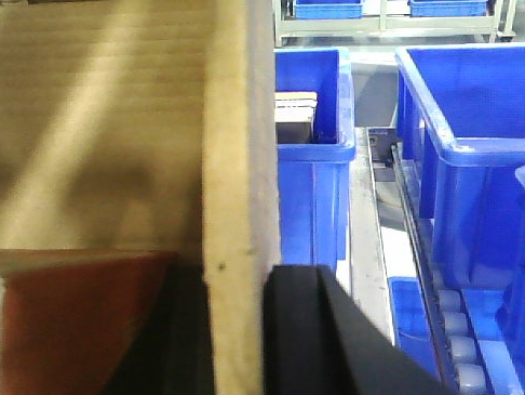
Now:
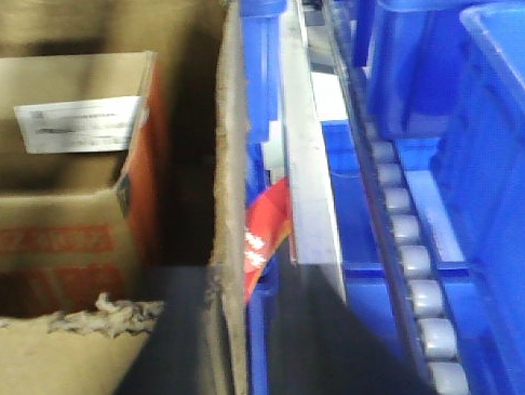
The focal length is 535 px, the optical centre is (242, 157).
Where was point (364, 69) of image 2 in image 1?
[431, 220]
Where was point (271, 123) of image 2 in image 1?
[339, 262]
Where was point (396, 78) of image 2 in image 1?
[460, 228]
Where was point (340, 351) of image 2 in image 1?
on the gripper
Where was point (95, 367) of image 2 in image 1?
out of view
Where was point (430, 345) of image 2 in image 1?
out of view
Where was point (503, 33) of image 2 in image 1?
out of view
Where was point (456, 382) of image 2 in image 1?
out of view
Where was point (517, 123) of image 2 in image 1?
out of view
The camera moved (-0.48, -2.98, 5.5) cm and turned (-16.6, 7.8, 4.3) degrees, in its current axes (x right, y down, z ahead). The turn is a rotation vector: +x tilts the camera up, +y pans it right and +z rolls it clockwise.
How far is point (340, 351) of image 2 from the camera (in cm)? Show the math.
In image 1: it moves with the camera, so can't triangulate
Depth by eye ≈ 8.0 cm
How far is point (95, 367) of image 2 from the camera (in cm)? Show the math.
In image 1: out of view, so can't triangulate
Depth by eye ≈ 17.8 cm
